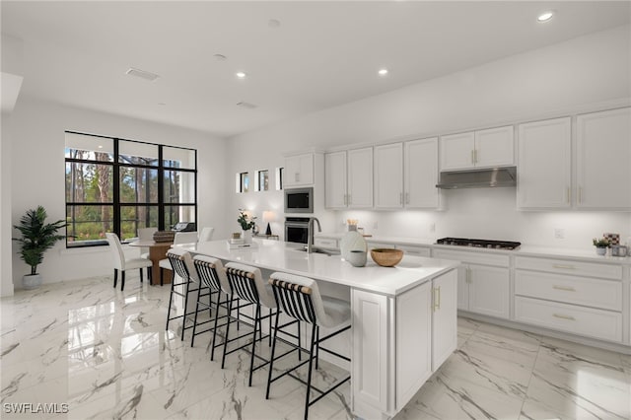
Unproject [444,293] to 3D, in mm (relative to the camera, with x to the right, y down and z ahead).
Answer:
(1010, 654, 2475)

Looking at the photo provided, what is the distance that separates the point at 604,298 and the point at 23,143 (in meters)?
8.35

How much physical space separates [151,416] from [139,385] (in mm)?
468

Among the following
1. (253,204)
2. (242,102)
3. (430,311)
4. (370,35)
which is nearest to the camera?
(430,311)

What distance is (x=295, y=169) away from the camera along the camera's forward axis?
5797 millimetres

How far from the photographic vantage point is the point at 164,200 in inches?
287

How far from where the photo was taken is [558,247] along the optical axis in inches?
141

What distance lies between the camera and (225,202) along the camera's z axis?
8.41m

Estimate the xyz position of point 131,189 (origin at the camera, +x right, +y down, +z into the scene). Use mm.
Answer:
(-3941, -433, 6754)

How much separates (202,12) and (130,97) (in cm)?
307

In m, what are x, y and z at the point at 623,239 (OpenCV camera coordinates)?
(3.16, 0.30, 3.23)

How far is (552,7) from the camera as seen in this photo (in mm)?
2934

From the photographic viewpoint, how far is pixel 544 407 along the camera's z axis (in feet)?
7.11

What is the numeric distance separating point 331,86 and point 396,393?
4.19 meters

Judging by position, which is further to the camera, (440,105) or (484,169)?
(440,105)

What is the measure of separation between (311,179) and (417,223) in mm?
1927

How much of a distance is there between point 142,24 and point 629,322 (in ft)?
17.7

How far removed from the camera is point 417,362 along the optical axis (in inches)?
84.5

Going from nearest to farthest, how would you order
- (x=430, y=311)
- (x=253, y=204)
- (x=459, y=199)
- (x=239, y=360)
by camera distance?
(x=430, y=311)
(x=239, y=360)
(x=459, y=199)
(x=253, y=204)

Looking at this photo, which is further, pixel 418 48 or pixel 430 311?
pixel 418 48

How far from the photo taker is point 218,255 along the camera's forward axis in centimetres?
308

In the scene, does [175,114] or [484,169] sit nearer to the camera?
[484,169]

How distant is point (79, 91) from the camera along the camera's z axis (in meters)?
5.02
